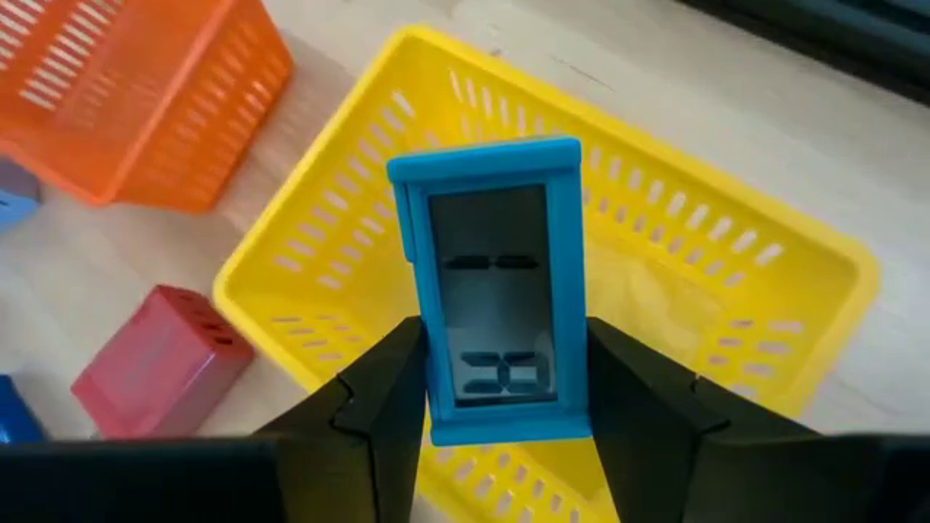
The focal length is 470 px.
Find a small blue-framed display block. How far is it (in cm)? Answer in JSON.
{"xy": [488, 196], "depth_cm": 8.8}
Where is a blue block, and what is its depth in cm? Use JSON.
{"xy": [21, 430], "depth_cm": 21.8}
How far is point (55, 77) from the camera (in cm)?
25.9
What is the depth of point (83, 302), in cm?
23.7
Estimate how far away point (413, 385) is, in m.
0.08
